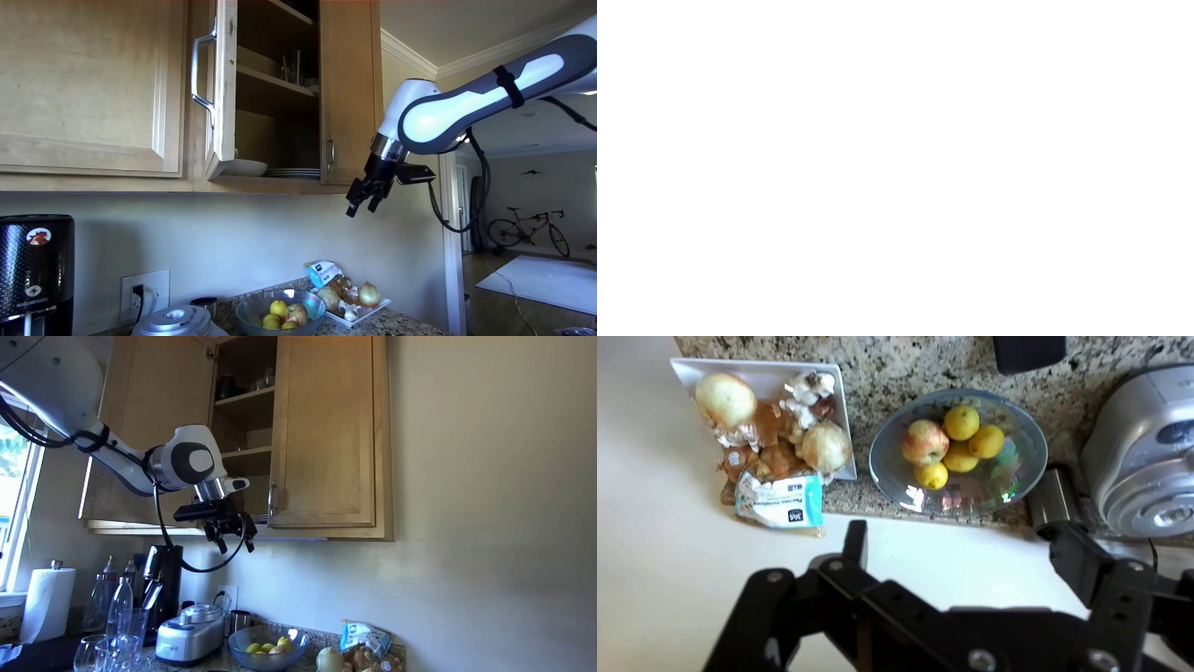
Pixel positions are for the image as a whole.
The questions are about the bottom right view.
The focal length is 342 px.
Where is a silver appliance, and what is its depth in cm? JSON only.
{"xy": [1119, 430], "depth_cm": 52.5}
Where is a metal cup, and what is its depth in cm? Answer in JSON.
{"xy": [1051, 497], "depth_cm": 65.6}
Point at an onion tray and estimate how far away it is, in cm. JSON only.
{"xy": [846, 424], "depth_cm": 61.5}
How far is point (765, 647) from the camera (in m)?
0.080
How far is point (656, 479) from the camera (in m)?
0.773
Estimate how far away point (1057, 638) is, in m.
0.086
